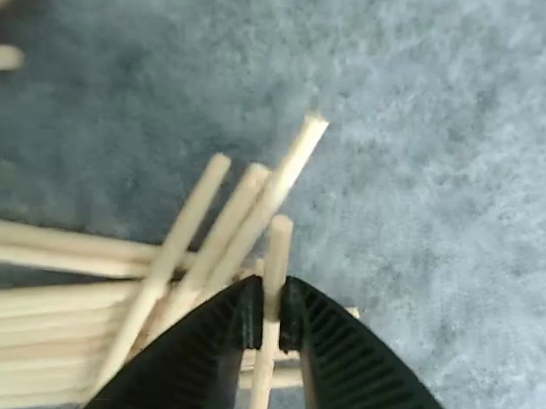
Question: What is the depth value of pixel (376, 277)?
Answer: Estimated at 136 millimeters.

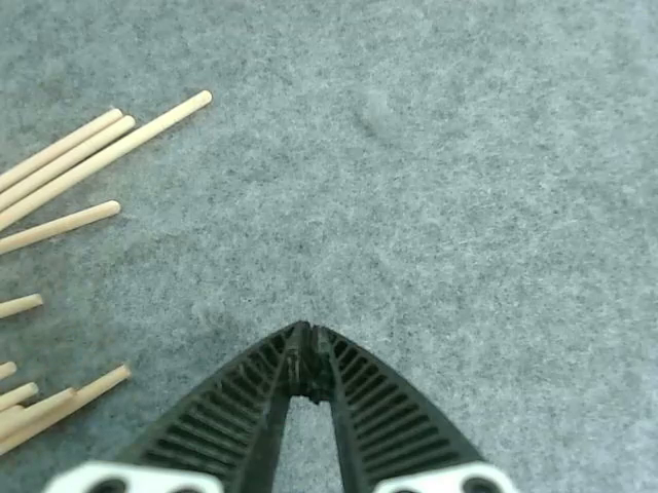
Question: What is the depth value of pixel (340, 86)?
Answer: Estimated at 208 millimeters.

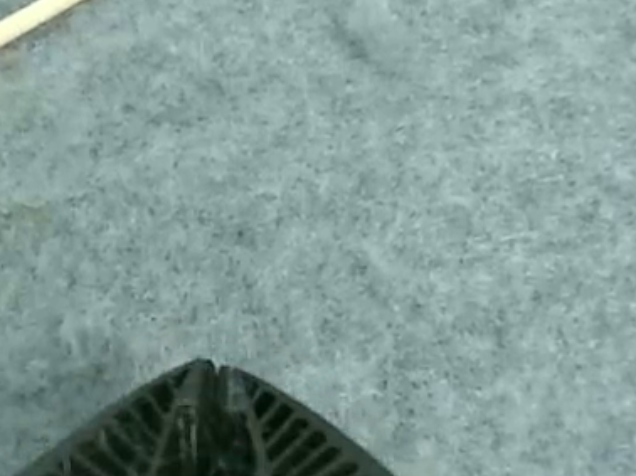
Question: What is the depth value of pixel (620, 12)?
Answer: Estimated at 202 millimeters.

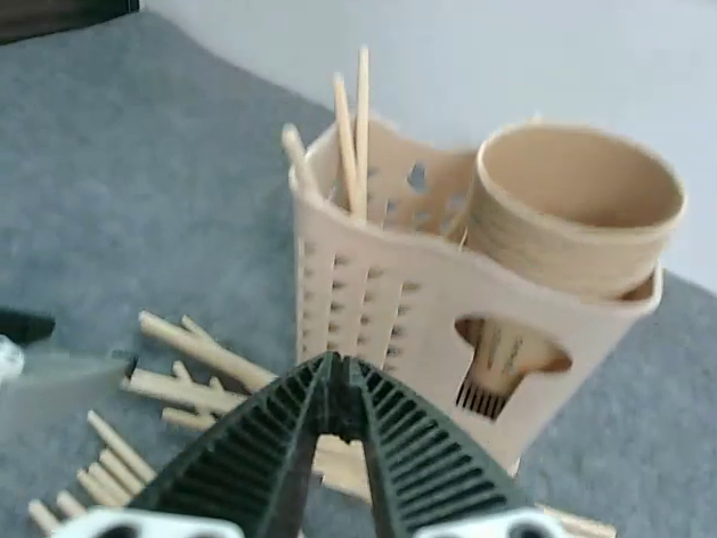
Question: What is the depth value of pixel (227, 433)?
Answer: Estimated at 95 millimeters.

